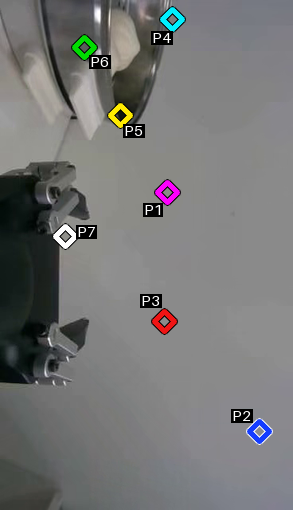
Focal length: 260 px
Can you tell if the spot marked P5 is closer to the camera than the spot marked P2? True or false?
True.
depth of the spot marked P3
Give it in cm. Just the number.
59.9
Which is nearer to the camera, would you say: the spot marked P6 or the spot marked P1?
spot marked P6
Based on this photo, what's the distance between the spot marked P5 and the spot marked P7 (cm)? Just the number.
31.6
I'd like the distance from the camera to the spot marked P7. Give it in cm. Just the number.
64.1
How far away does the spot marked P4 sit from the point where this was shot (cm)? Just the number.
70.0
